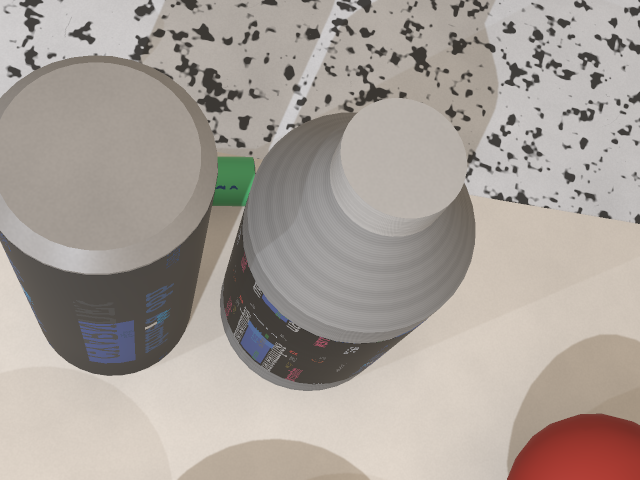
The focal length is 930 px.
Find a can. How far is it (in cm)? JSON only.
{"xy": [106, 207], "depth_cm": 20.1}
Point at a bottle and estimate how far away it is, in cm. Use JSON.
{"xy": [347, 243], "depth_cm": 22.6}
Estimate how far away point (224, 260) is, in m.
0.34
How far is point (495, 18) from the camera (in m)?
0.40
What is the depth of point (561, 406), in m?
0.35
